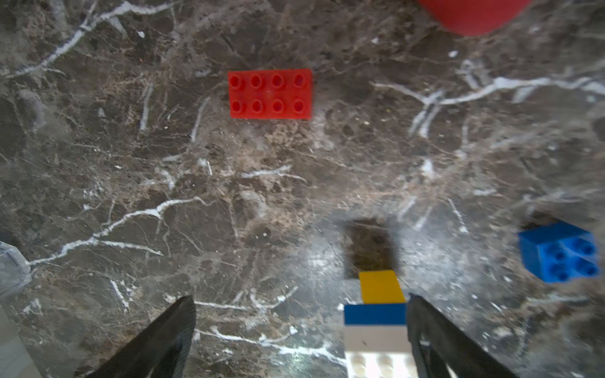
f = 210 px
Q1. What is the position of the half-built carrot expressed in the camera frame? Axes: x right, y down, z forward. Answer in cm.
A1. (5.6, 8.5, 15.5)

